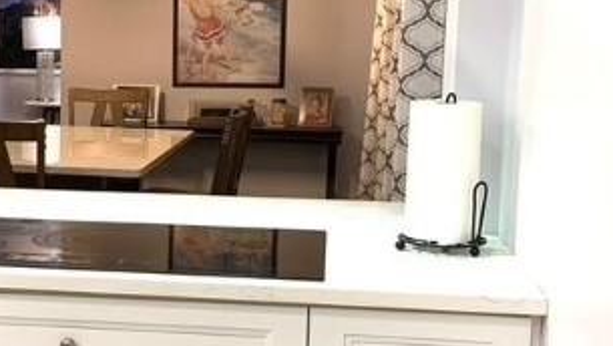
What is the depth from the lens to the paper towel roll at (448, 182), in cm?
227.1
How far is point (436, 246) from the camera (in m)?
2.30
